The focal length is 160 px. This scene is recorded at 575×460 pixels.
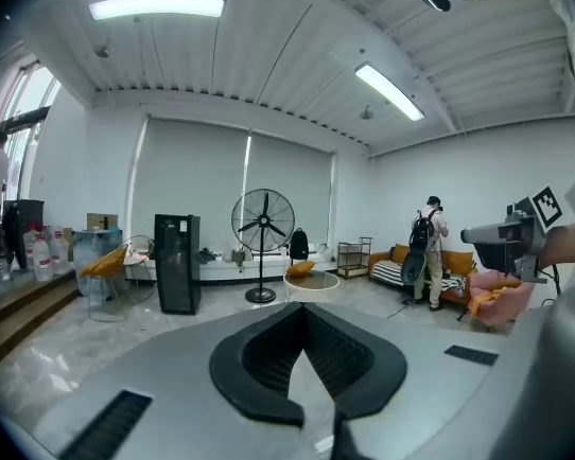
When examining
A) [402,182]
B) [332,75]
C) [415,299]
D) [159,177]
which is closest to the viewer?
[332,75]

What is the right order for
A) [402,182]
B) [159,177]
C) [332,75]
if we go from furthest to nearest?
1. [402,182]
2. [159,177]
3. [332,75]

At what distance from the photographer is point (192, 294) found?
5.318 feet

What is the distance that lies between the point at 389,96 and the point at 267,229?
89.01 inches

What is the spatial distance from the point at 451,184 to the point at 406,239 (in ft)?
4.45

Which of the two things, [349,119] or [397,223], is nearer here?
[349,119]

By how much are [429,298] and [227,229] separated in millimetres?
3480

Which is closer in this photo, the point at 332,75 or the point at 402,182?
the point at 332,75

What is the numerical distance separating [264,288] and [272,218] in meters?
1.14

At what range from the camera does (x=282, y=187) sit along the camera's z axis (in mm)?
2916

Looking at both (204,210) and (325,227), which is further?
(325,227)

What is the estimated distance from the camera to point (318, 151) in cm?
310.4

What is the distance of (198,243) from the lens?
1.95 meters

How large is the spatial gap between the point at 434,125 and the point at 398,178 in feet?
4.36

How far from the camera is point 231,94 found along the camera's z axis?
78.02 inches

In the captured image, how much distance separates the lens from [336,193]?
314.8cm

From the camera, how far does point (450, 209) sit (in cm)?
191.9

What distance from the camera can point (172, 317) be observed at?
1.50m

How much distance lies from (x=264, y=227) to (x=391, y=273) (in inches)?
89.11

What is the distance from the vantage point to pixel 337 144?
9.631ft

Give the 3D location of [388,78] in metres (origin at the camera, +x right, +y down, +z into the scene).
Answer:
(0.996, -1.533, 1.004)

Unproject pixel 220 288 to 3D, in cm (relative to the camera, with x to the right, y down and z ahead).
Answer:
(-106.5, 93.2, 238.7)

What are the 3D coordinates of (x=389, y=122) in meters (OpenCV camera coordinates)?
(1.832, -1.953, 2.159)
